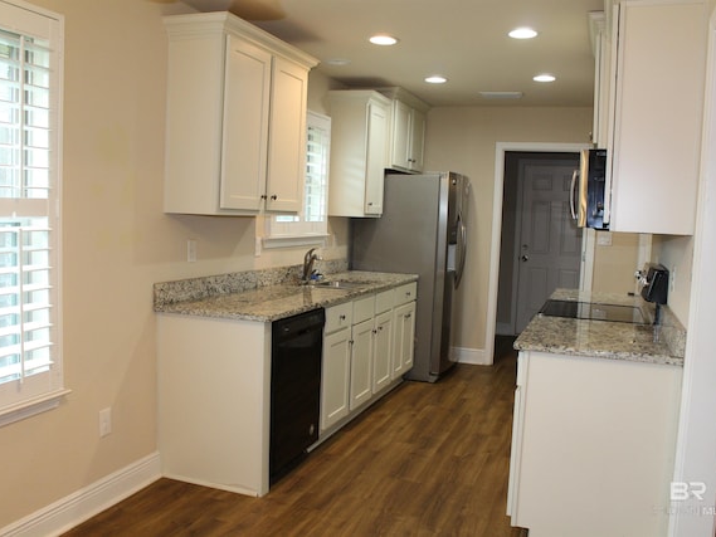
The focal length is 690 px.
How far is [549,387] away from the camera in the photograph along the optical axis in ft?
9.00

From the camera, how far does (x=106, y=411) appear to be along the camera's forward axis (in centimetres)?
311

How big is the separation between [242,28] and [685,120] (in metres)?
2.03

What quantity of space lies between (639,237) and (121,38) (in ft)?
14.8

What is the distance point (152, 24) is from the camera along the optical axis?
10.6ft

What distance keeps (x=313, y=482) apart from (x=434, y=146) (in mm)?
3819

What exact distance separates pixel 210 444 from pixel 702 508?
84.5 inches

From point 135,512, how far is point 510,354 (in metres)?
4.67

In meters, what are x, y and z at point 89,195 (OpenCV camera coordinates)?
(-1.14, -0.31, 2.91)

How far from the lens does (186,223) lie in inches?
141

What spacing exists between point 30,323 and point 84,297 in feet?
1.04

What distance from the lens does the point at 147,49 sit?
321cm

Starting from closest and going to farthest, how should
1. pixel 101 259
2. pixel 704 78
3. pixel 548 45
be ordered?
pixel 704 78 < pixel 101 259 < pixel 548 45

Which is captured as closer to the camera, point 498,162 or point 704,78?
point 704,78

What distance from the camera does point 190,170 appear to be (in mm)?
3338

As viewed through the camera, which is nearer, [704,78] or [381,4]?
[704,78]

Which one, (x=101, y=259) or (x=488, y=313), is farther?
(x=488, y=313)

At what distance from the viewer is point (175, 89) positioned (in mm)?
3341

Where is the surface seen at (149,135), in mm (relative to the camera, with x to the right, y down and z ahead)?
(-994, -634, 3262)

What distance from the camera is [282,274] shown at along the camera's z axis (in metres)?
4.58

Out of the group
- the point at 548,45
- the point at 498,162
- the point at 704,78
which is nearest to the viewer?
the point at 704,78

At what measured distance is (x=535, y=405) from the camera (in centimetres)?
277

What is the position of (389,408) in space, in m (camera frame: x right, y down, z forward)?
(0.22, 1.00, 4.92)
